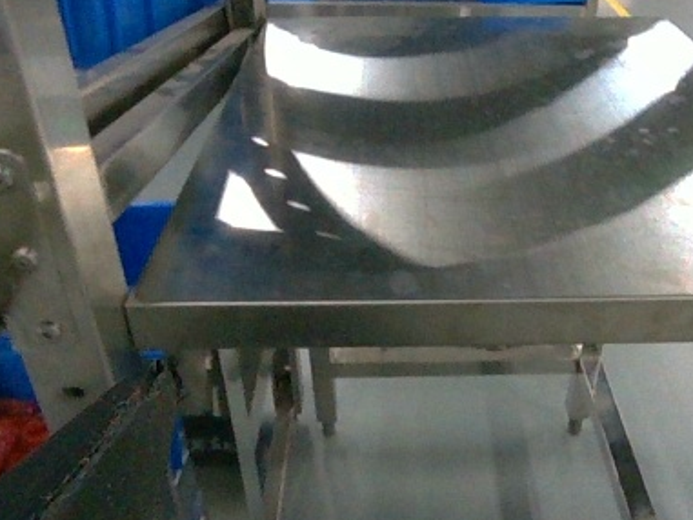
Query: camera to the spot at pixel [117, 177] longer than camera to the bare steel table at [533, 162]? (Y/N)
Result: N.
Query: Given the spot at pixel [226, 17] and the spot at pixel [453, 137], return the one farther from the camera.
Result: spot at pixel [226, 17]
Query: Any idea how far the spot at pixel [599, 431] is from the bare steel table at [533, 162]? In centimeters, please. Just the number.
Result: 70.3
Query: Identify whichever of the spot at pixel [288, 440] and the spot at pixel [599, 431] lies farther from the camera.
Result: spot at pixel [288, 440]
